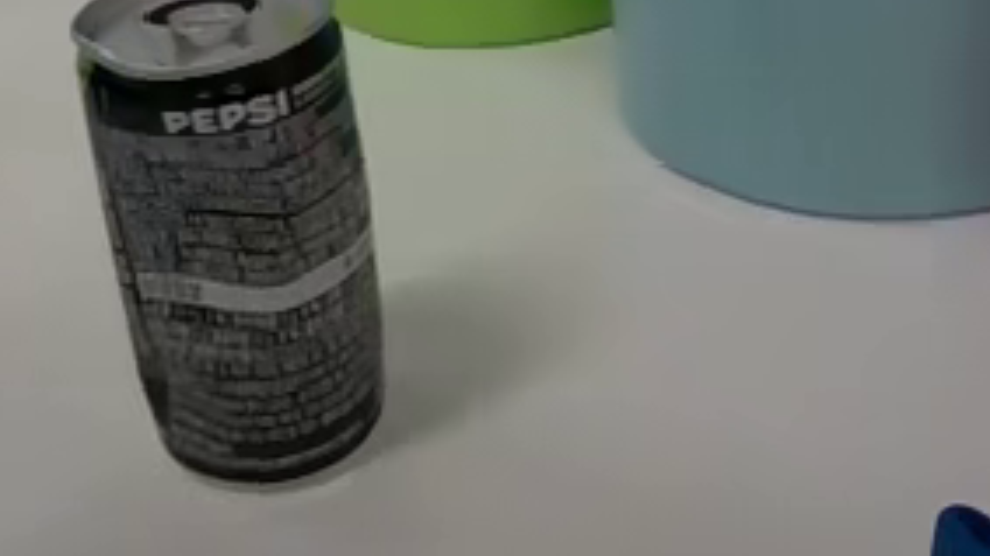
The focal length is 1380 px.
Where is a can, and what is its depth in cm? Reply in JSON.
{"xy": [225, 138], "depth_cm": 26.0}
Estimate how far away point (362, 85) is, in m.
0.479
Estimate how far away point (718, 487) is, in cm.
28.9
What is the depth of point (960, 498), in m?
0.279
